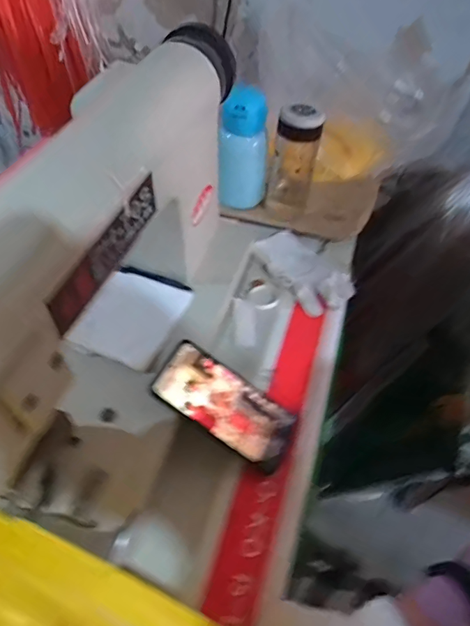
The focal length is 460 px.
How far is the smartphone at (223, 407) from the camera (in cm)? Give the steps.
Edges: (164, 364), (286, 449)
Actual size parallel to the image plane: about 16.6 cm
Apparent size = sqrt((286 - 164)^2 + (449 - 364)^2) = 149 px
Depth = focal length * actual size / apparent size = 460 * 16.6 / 149 = 51.2 cm
